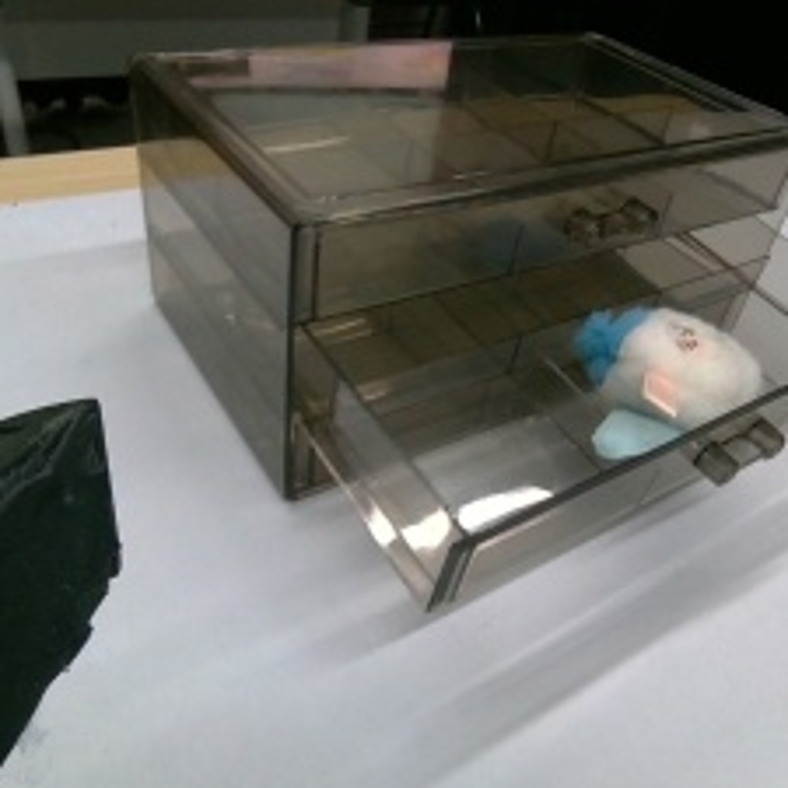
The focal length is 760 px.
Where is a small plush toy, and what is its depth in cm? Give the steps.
Location: (670, 369)
Opposite edges: (601, 387), (753, 359)
Apparent size = sqrt((753 - 601)^2 + (387 - 359)^2) = 155 px
Actual size ≈ 4.9 cm
Depth = focal length * actual size / apparent size = 760 * 4.9 / 155 = 24.0 cm
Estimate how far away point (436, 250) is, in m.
0.225
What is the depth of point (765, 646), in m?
0.241
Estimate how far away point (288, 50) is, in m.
0.292
